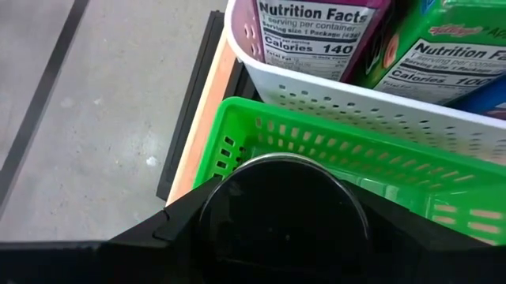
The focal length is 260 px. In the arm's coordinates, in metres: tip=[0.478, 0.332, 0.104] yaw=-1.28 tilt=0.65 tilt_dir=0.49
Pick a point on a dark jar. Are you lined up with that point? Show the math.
Dark jar: at (282, 208)
Where the gripper would land if lowered vertically: (278, 189)
Error right in the picture ≈ 0.003 m
Error up in the picture ≈ -0.009 m
Picture right, in the arm's axes = (cos(yaw), sin(yaw)) = (cos(-1.28), sin(-1.28)) = (0.287, -0.958)
Picture up, in the arm's axes = (-sin(yaw), cos(yaw)) = (0.958, 0.287)
Move = error right × picture right + error up × picture up = 0.003 × (0.287, -0.958) + (-0.009) × (0.958, 0.287) = (-0.008, -0.005) m
New position = tip + move = (0.478, 0.332) + (-0.008, -0.005) = (0.470, 0.327) m
Length of the move = √((-0.008)² + (-0.005)²) = 0.009 m
Lined up (within 0.02 m)? 0.009 < 0.02, so yes
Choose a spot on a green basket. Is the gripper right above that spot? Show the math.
Green basket: at (411, 169)
Where the gripper would land if lowered vertically: (278, 189)
Error right in the picture ≈ 0.072 m
Error up in the picture ≈ 0.014 m
Picture right, in the arm's axes = (cos(yaw), sin(yaw)) = (cos(-1.28), sin(-1.28)) = (0.287, -0.958)
Picture up, in the arm's axes = (-sin(yaw), cos(yaw)) = (0.958, 0.287)
Move = error right × picture right + error up × picture up = 0.072 × (0.287, -0.958) + 0.014 × (0.958, 0.287) = (0.034, -0.065) m
New position = tip + move = (0.478, 0.332) + (0.034, -0.065) = (0.512, 0.267) m
Length of the move = √(0.034² + (-0.065)²) = 0.073 m
Lined up (within 0.02 m)? 0.073 ≥ 0.02, so no
